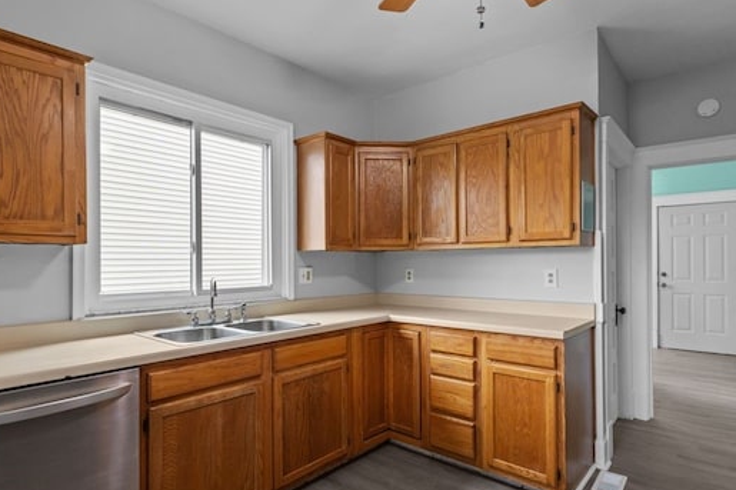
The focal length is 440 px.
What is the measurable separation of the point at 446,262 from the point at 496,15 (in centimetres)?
172

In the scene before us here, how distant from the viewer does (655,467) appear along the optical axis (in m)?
2.64

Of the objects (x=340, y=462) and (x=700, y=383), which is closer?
(x=340, y=462)

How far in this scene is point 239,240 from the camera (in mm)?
3012

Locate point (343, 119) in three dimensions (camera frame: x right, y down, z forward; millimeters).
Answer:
(-207, -1064, 3775)

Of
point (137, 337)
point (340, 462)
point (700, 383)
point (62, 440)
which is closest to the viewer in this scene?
point (62, 440)

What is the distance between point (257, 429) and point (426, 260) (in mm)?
1954

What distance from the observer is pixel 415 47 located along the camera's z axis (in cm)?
316

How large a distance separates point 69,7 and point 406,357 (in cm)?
269

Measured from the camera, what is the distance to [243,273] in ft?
9.94

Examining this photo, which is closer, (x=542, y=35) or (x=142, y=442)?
(x=142, y=442)

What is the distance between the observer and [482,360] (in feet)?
8.35

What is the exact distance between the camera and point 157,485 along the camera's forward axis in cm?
178

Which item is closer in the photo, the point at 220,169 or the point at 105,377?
the point at 105,377

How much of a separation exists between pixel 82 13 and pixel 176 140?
0.73 meters

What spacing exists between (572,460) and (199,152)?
9.34ft

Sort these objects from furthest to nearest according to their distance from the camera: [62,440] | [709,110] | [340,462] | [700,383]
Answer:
[700,383] → [709,110] → [340,462] → [62,440]

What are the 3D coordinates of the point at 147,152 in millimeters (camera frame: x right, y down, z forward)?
(-1264, -529, 2539)

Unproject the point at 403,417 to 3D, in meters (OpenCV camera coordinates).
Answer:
(0.24, 1.18, 2.91)

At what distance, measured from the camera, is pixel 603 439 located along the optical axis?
8.74 ft

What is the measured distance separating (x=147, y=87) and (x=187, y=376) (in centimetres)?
161

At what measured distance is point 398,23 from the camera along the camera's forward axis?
284cm

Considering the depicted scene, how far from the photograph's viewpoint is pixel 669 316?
19.5 ft
